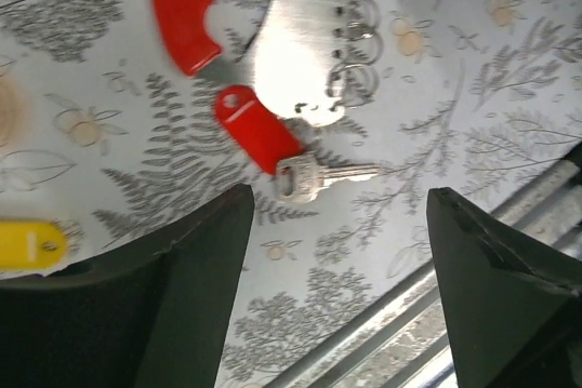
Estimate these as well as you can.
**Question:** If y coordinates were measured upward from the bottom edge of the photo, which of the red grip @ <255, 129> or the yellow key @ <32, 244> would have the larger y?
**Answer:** The red grip

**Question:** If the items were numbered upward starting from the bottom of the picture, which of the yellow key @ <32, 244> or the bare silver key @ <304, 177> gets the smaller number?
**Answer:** The yellow key

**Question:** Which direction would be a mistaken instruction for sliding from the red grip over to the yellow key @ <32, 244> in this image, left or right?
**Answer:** Right

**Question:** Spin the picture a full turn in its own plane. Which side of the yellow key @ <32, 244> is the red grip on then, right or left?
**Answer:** Right

